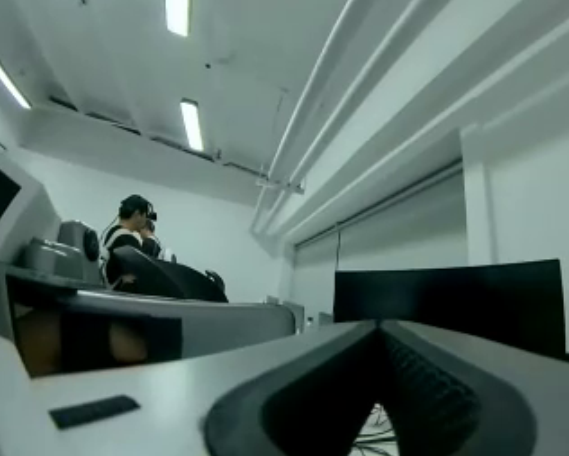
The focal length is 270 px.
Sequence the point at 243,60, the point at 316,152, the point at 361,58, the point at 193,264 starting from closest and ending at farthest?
the point at 316,152
the point at 361,58
the point at 243,60
the point at 193,264

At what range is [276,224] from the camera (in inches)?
160.22

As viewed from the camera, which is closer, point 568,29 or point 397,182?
point 568,29

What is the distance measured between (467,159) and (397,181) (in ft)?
2.159

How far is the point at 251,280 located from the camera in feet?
15.867

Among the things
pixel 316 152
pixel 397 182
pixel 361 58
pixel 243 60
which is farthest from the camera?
pixel 243 60

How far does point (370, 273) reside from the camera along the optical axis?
29.10 inches

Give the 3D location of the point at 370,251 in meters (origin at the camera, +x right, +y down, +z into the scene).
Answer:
(0.596, 0.176, 1.876)

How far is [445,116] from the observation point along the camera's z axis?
0.938m

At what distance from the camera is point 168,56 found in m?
2.953

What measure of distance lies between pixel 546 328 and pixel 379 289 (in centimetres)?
42.2

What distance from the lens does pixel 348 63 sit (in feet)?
7.166

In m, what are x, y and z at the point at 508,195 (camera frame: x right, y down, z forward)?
(0.644, -0.082, 0.611)

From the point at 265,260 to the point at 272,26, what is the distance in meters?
3.681

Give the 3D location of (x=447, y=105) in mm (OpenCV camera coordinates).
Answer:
(672, -526, 940)

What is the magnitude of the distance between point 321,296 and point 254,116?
2.501 m

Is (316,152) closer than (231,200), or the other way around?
(316,152)

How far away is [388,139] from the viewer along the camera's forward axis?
1.355m

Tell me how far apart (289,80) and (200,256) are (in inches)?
126.38

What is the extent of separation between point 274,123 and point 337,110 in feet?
8.476

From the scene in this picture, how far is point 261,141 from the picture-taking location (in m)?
4.248

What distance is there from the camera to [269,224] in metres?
4.238

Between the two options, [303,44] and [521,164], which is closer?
[521,164]
